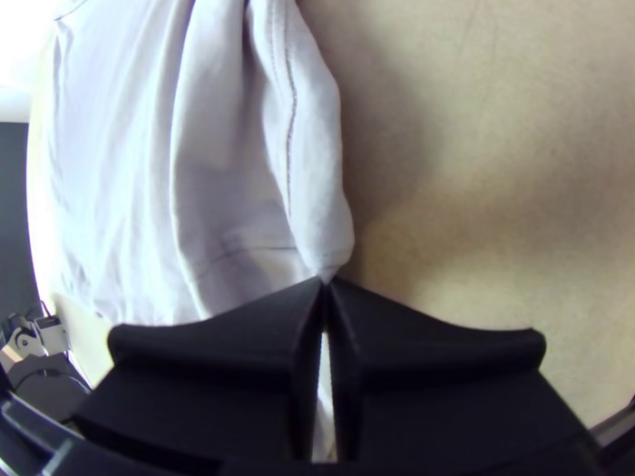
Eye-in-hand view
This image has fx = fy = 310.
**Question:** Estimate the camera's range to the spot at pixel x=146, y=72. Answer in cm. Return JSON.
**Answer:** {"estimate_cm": 18.3}

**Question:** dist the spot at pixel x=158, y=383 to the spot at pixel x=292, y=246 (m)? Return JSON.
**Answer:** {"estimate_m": 0.098}

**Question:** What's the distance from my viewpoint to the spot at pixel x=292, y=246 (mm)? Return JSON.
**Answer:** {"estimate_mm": 134}

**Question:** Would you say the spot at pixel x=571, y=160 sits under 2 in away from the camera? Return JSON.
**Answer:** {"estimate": false}

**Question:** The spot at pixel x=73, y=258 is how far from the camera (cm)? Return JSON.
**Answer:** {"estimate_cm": 31.1}

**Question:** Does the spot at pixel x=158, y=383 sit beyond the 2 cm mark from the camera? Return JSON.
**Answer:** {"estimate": true}

